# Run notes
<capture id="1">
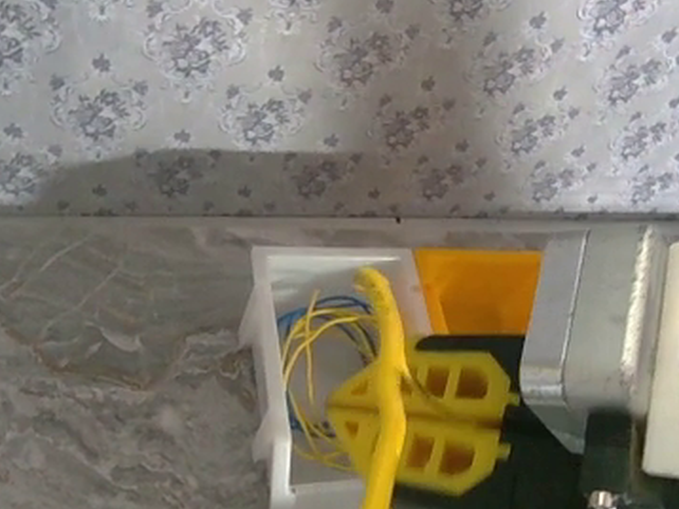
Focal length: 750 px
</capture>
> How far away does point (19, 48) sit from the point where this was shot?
approx. 0.461 m
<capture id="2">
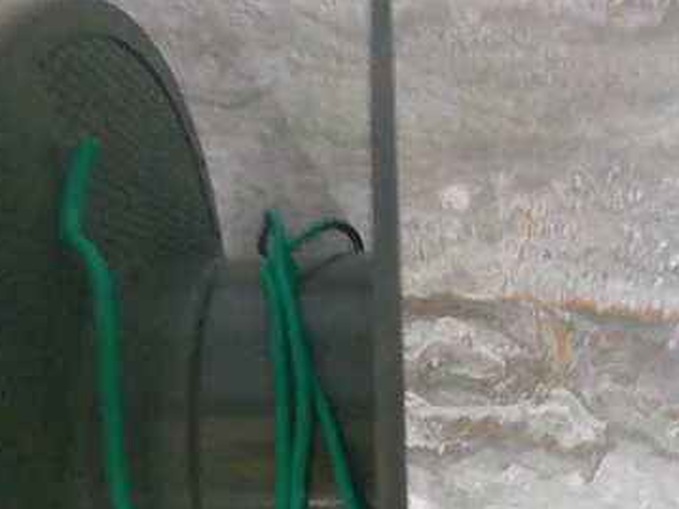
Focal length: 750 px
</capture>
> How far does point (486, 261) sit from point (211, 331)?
approx. 0.145 m
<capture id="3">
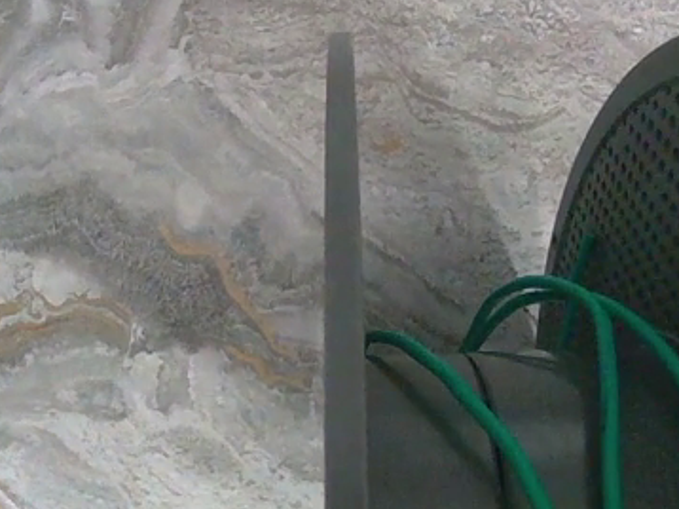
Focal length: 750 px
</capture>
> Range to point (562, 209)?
approx. 0.212 m
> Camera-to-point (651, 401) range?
approx. 0.146 m
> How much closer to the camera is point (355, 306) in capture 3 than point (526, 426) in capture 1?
0.131 m
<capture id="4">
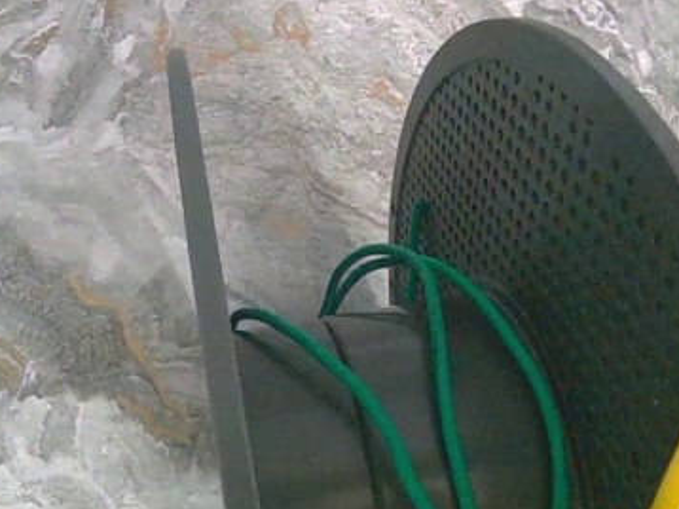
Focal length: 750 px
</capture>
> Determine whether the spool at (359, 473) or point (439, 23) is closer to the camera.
the spool at (359, 473)
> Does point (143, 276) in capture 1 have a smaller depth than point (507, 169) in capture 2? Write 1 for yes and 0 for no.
0
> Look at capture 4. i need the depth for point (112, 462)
approx. 0.258 m
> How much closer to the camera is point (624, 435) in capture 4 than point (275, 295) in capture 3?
0.125 m
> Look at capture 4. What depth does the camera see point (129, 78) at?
approx. 0.269 m
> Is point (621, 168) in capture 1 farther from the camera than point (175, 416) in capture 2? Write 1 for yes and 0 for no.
1
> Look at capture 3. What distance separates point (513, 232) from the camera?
approx. 0.240 m
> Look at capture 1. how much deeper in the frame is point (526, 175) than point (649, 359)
approx. 0.541 m
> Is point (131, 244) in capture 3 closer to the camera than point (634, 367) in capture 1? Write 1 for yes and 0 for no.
0
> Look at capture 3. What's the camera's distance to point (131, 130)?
approx. 0.243 m
